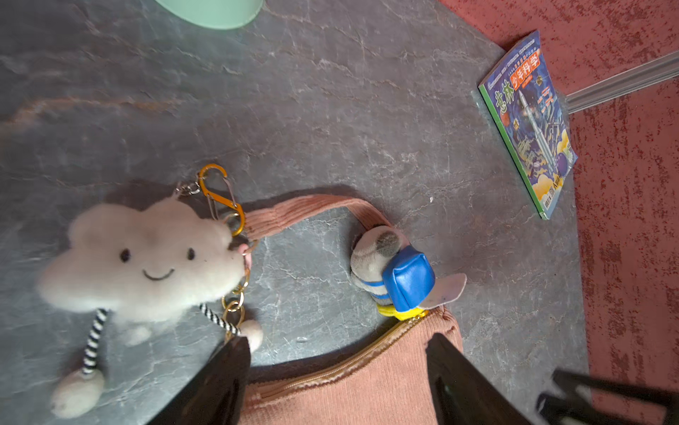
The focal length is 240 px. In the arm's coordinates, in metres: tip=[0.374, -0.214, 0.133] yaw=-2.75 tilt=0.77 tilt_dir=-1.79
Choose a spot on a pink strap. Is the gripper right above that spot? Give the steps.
Pink strap: at (267, 222)
Going straight down, the gripper lands at: (266, 293)
Offset right in the picture ≈ -0.004 m
Offset up in the picture ≈ 0.056 m
Picture right, in the arm's axes = (cos(yaw), sin(yaw)) = (cos(-2.75), sin(-2.75)) = (-0.924, -0.382)
Picture up, in the arm's axes = (-sin(yaw), cos(yaw)) = (0.382, -0.924)
Move = offset right × picture right + offset up × picture up = -0.004 × (-0.924, -0.382) + 0.056 × (0.382, -0.924) = (0.025, -0.050) m
Target = tip + move = (0.374, -0.214) + (0.025, -0.050) = (0.399, -0.264) m
Length of the move = √(0.025² + (-0.050)²) = 0.056 m
Lined up (within 0.02 m)? 0.056 ≥ 0.02, so no
